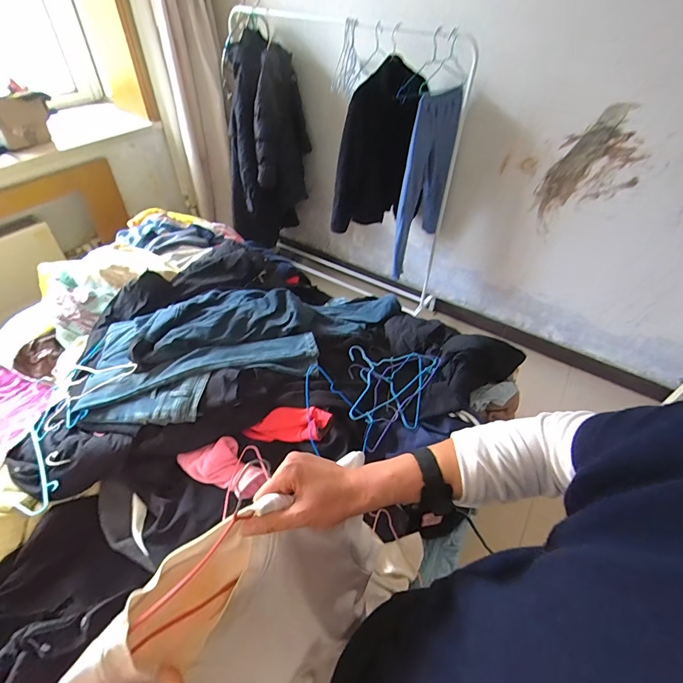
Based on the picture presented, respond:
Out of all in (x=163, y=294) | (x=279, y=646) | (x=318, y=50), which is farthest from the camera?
(x=318, y=50)

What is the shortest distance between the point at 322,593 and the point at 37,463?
0.815 m

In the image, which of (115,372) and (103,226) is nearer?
(115,372)

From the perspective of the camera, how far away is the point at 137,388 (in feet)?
3.311

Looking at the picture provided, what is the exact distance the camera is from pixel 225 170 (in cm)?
221.6

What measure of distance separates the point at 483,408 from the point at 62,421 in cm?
119.9

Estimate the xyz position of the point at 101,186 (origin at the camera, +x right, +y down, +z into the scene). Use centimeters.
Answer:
(-124.7, -80.6, 199.2)

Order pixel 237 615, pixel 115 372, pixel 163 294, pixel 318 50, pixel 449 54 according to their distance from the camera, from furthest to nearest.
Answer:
1. pixel 318 50
2. pixel 449 54
3. pixel 163 294
4. pixel 115 372
5. pixel 237 615

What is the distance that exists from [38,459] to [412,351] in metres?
1.073

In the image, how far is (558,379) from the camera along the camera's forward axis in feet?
6.801

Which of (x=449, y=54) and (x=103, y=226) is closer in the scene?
(x=449, y=54)

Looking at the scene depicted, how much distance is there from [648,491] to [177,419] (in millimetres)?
949

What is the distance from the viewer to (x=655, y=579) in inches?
8.71

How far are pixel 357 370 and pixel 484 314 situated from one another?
141.5 cm

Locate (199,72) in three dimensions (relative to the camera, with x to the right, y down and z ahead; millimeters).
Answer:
(-688, -1306, 1862)

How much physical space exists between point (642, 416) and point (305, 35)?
6.245ft

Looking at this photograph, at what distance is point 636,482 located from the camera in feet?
0.932

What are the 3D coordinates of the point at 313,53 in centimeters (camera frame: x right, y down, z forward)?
(-12.3, -126.2, 168.0)

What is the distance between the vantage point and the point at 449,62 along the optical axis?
1.476m

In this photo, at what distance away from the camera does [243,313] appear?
1.164 m

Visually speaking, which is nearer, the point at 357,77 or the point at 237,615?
the point at 237,615

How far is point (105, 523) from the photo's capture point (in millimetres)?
942

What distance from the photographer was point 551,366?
2127mm
